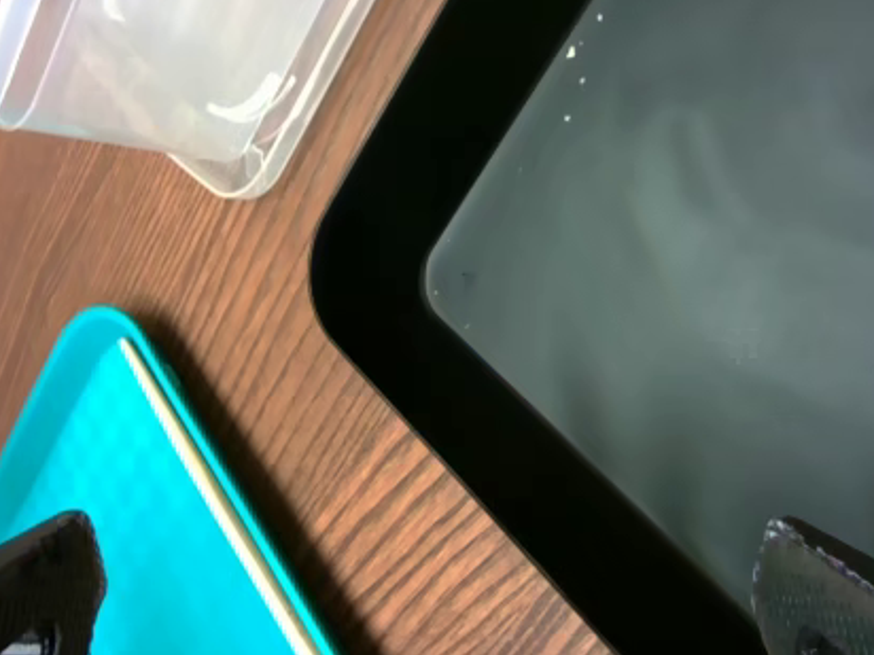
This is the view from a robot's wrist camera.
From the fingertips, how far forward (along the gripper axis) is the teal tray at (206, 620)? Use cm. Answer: about 12.0 cm
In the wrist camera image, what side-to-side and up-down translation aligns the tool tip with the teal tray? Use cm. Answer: left by 8.6 cm, down by 15.4 cm
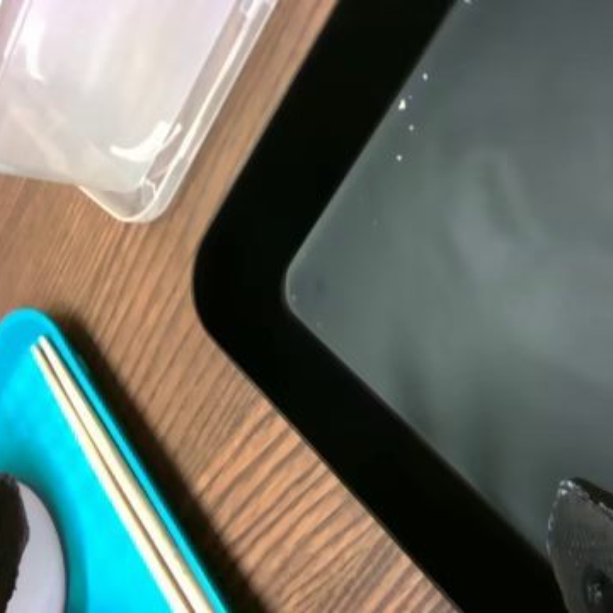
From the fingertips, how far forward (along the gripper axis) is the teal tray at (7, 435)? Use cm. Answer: about 19.6 cm
